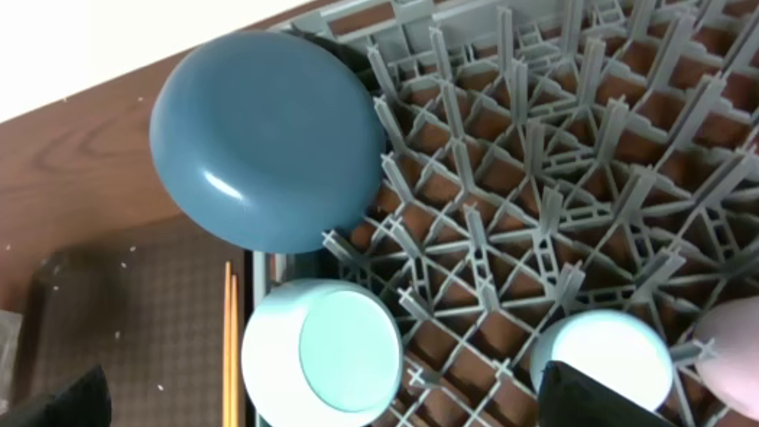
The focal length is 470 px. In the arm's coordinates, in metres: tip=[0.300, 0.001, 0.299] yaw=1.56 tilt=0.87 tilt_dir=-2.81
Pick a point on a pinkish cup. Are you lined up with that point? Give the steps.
Pinkish cup: at (748, 374)
Going straight down, the gripper lands at: (474, 413)
Gap right in the image: about 0.149 m
Gap up in the image: about 0.019 m
Image right, in the arm's axes = (cos(yaw), sin(yaw)) = (cos(1.56), sin(1.56)) = (0.011, 1.000)
Image up, in the arm's axes = (-sin(yaw), cos(yaw)) = (-1.000, 0.011)
Move = gap right * image right + gap up * image up = 0.149 * (0.011, 1.000) + 0.019 * (-1.000, 0.011) = (-0.017, 0.149) m
Target = tip + move = (0.300, 0.001) + (-0.017, 0.149) = (0.283, 0.150) m
Distance to move = sqrt((-0.017)^2 + 0.149^2) = 0.150 m
Lined up (within 0.02 m)? 0.150 >= 0.02, so no
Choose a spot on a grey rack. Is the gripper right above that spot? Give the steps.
Grey rack: at (584, 103)
Going straight down, the gripper lands at: (474, 413)
Gap right in the image: about 0.114 m
Gap up in the image: about 0.239 m
Image right, in the arm's axes = (cos(yaw), sin(yaw)) = (cos(1.56), sin(1.56)) = (0.011, 1.000)
Image up, in the arm's axes = (-sin(yaw), cos(yaw)) = (-1.000, 0.011)
Move = gap right * image right + gap up * image up = 0.114 * (0.011, 1.000) + 0.239 * (-1.000, 0.011) = (-0.238, 0.117) m
Target = tip + move = (0.300, 0.001) + (-0.238, 0.117) = (0.062, 0.118) m
Distance to move = sqrt((-0.238)^2 + 0.117^2) = 0.265 m
Lined up (within 0.02 m)? 0.265 >= 0.02, so no
